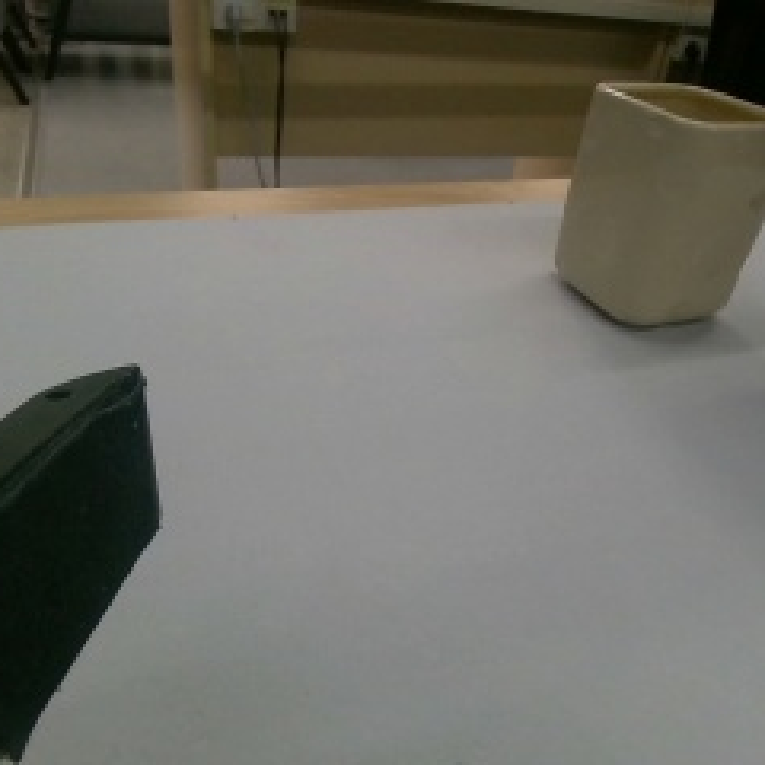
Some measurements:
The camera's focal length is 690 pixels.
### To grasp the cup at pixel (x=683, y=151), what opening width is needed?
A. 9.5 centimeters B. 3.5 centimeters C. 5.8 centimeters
A

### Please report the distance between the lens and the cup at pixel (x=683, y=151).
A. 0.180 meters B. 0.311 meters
B

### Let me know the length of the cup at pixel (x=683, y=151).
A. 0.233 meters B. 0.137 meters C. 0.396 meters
B

